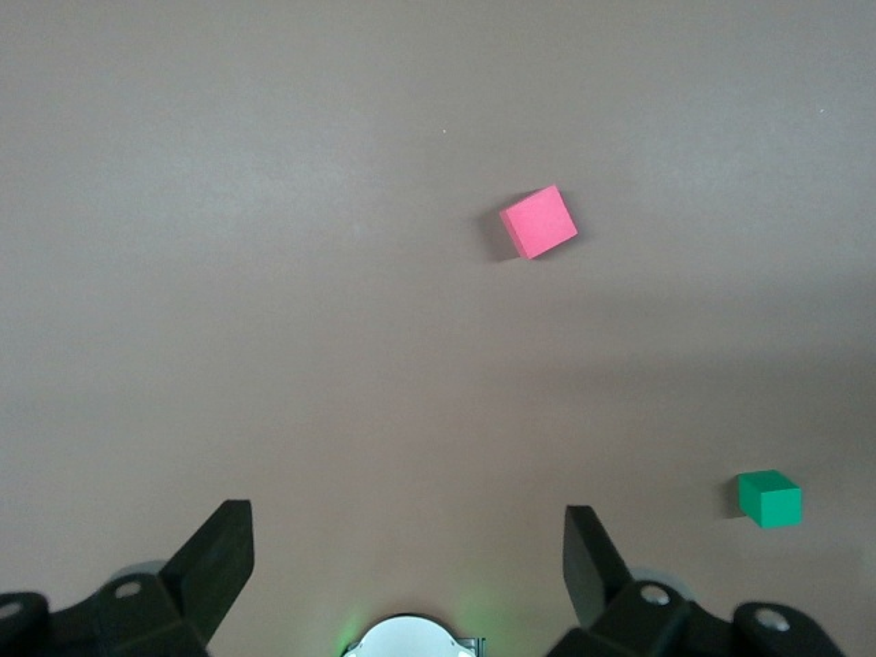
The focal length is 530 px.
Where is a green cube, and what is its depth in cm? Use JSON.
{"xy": [771, 498], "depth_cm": 64.6}
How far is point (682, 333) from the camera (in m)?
0.653
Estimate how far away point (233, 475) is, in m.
0.687
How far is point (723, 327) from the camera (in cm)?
65.2
